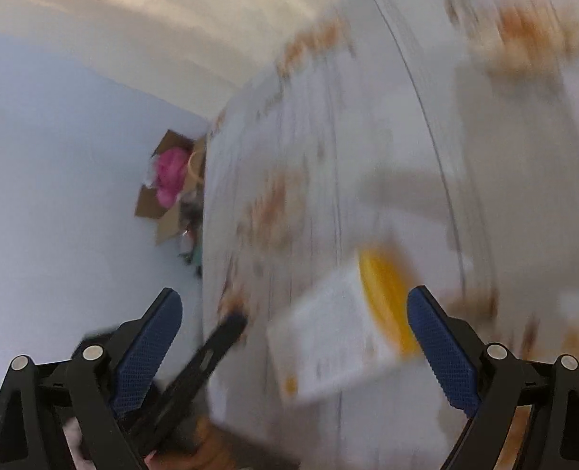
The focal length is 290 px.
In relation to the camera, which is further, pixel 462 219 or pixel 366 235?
pixel 366 235

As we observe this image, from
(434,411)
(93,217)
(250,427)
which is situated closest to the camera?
(434,411)

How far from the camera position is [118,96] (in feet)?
3.18

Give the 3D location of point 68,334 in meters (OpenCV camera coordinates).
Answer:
(-1.044, 0.493, 1.039)

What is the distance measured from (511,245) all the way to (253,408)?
0.28m

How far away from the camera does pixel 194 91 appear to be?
1063 mm

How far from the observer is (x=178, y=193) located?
48.61 inches

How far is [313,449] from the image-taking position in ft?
0.66

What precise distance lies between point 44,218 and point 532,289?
162.4 centimetres

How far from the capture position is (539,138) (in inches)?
4.72

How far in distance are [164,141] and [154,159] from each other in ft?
0.38

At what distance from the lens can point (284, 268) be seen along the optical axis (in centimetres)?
29.2

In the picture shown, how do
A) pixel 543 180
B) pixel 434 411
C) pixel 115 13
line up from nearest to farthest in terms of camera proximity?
pixel 543 180 → pixel 434 411 → pixel 115 13

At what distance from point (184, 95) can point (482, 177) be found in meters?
1.16

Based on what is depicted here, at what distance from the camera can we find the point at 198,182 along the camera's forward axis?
106.7 cm

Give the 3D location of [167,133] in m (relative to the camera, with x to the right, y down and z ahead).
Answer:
(-0.553, -0.450, 1.179)

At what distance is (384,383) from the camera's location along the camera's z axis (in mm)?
173

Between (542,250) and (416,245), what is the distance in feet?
0.28

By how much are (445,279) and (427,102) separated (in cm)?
13.5

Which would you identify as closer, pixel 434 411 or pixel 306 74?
pixel 434 411

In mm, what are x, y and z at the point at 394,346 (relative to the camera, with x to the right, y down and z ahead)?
(59, 64, 151)

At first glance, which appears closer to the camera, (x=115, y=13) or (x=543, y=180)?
(x=543, y=180)

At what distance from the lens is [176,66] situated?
1023 mm
